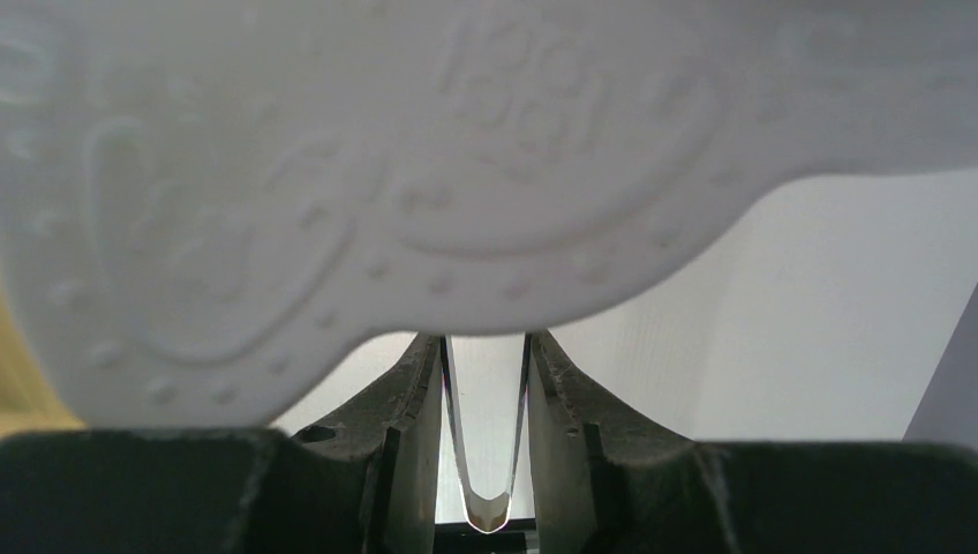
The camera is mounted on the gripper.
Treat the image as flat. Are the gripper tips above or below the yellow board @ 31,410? above
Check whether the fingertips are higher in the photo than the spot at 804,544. yes
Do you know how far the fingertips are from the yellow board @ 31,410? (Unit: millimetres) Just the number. 379
